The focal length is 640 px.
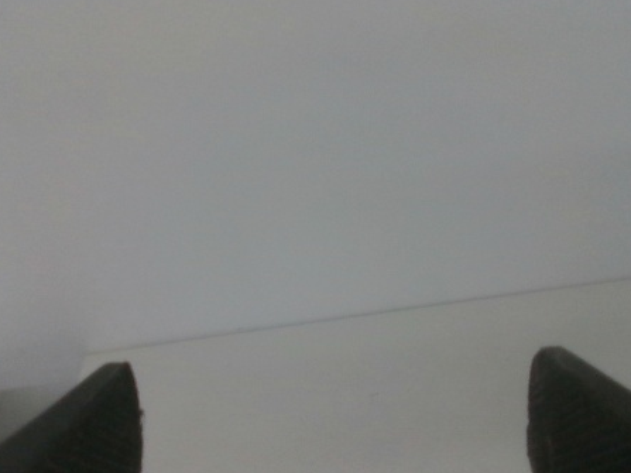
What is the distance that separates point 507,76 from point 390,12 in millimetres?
123

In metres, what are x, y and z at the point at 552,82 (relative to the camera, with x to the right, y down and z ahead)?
(0.213, -0.138, 0.577)

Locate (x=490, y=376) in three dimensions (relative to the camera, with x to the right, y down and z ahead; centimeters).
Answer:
(16.6, 13.3, 60.6)

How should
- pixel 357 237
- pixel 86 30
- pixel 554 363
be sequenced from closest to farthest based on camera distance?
pixel 554 363 → pixel 86 30 → pixel 357 237

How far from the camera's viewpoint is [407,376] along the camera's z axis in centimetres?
61.7

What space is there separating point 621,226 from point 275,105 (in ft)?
1.262

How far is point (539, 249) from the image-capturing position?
0.674 meters

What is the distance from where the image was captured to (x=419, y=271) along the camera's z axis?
0.675m

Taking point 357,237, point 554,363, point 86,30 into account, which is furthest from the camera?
point 357,237

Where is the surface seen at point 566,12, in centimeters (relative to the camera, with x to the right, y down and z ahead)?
(21.4, -19.1, 54.7)

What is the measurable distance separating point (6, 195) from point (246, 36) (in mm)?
261

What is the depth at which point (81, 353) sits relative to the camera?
68.6cm

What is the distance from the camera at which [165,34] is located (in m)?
0.524

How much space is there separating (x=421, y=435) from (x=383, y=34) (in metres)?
0.346

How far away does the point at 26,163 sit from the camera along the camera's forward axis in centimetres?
56.8

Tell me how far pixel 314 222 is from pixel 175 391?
217mm

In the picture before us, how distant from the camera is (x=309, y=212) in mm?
621

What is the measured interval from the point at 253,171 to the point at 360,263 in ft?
0.500

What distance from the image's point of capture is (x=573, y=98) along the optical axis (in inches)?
23.09

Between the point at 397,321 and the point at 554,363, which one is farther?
the point at 397,321

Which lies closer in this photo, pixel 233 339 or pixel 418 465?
pixel 418 465

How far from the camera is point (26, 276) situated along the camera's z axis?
0.626 meters

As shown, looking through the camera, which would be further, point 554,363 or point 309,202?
point 309,202
